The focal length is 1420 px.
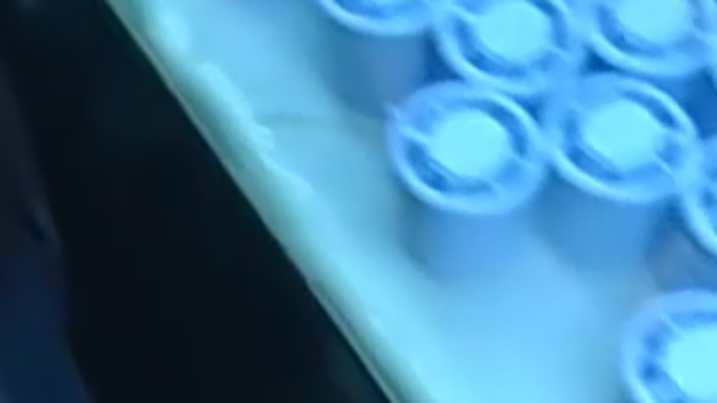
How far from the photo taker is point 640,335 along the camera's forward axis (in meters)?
0.483

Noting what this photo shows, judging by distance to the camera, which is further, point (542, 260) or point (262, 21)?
point (262, 21)

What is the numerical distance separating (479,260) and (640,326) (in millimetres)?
87

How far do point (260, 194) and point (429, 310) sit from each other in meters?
0.091

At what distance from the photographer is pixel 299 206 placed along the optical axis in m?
0.579

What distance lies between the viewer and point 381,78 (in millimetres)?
587

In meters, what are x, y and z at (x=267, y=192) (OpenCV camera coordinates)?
(-0.037, -0.004, 0.585)

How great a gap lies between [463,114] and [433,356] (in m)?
0.092

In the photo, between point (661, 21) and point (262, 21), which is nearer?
point (661, 21)

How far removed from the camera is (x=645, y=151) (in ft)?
1.718

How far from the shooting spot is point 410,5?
1.850ft

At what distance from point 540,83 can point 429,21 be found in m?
0.052

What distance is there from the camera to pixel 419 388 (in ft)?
1.755

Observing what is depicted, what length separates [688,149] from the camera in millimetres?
524

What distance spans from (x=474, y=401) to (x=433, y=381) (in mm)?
19

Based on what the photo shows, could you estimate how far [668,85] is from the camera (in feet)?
1.778

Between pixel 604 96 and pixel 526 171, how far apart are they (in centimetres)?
4.7

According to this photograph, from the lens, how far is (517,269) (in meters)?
0.547

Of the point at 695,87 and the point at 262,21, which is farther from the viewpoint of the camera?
the point at 262,21

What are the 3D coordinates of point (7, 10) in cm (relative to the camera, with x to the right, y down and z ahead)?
(-18.4, -10.1, 76.0)

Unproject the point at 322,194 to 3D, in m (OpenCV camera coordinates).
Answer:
(-0.015, -0.003, 0.580)
